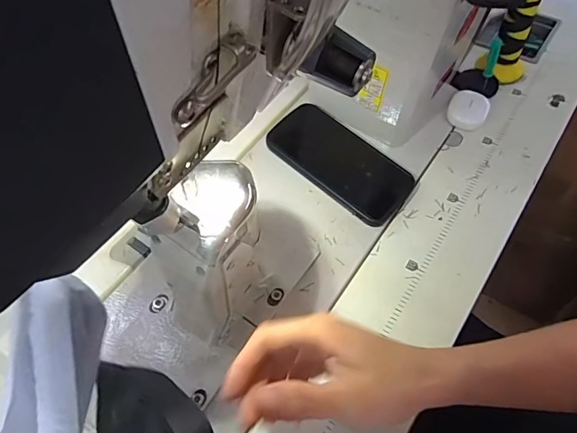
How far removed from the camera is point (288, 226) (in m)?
0.472

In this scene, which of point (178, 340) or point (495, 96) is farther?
point (495, 96)

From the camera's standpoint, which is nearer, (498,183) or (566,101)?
(498,183)

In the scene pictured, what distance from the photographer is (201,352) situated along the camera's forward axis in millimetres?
403

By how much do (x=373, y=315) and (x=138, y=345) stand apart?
0.217 meters

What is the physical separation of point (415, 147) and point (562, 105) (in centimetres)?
20.4

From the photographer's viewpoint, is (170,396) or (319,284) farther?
(319,284)

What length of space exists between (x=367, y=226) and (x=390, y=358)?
0.212 metres

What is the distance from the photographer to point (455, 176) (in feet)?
1.656

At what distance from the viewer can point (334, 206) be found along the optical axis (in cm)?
48.5

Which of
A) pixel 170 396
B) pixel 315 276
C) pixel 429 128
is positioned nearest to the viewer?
pixel 170 396

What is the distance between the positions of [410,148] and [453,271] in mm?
160

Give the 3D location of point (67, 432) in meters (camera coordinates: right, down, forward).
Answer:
(-0.106, 0.104, 0.221)

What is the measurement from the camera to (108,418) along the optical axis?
25.1 centimetres

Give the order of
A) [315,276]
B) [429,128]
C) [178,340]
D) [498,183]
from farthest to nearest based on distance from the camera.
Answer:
1. [429,128]
2. [498,183]
3. [315,276]
4. [178,340]

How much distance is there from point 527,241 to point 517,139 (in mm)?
454

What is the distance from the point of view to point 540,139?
1.718 ft

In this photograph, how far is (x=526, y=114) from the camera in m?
0.551

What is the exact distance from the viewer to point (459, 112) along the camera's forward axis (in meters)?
0.538

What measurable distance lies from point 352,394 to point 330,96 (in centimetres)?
35.8

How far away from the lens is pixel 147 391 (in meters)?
0.281

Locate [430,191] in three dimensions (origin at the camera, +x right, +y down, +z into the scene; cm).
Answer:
(16.0, -2.8, 49.6)

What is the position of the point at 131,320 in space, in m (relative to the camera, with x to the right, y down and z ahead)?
(-0.143, 0.095, 0.415)
